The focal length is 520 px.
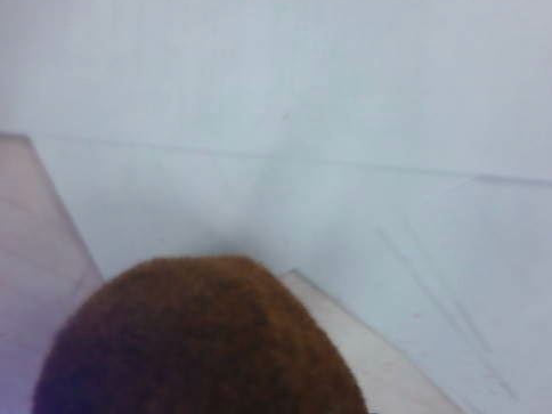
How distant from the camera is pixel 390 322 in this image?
0.441ft

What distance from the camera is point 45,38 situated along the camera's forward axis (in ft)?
0.373

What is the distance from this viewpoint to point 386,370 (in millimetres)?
134

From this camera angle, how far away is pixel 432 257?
0.137 meters

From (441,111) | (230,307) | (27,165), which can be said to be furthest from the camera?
(441,111)

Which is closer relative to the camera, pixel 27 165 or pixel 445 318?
pixel 27 165

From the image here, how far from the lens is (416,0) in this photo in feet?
0.438

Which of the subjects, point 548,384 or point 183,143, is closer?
point 183,143

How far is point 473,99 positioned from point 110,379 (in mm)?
112

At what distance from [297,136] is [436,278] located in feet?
0.174

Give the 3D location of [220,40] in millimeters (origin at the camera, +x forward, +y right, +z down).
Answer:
(123, -13, -39)

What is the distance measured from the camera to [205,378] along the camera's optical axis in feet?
0.245

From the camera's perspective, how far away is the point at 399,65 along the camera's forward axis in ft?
0.436

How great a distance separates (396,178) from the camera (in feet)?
0.438

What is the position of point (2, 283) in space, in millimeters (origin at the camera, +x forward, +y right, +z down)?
(113, -59, 17)

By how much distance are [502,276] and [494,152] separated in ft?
0.112

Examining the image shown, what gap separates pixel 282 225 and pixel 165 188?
1.15 inches

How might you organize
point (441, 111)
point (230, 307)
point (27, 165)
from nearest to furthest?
1. point (230, 307)
2. point (27, 165)
3. point (441, 111)

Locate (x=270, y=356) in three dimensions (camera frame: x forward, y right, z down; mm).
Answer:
(77, -1, 22)

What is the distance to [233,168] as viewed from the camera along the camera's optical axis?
124 millimetres

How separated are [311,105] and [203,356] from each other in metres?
0.072

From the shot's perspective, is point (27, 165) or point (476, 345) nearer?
point (27, 165)
